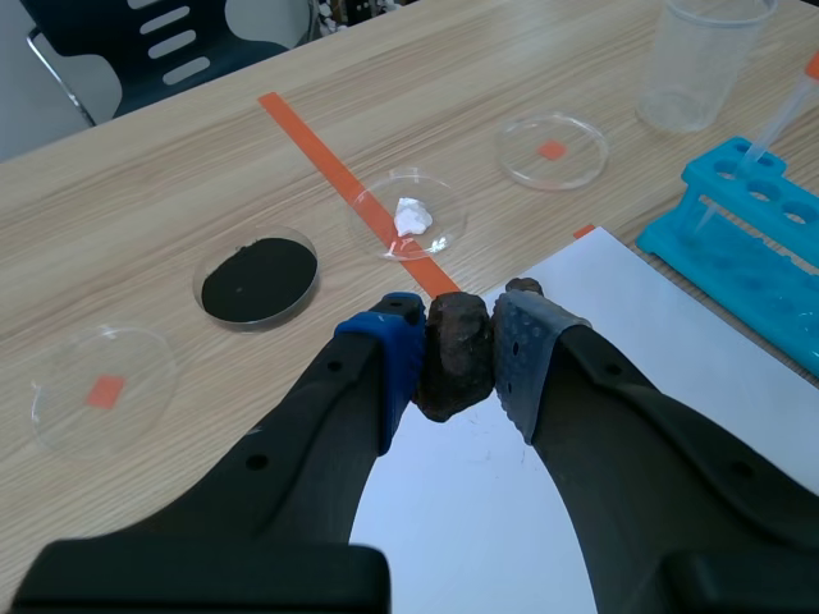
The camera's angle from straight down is 36 degrees.
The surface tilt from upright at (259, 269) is 88 degrees.
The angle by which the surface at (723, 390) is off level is 1 degree.
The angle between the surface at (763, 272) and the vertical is 88 degrees.
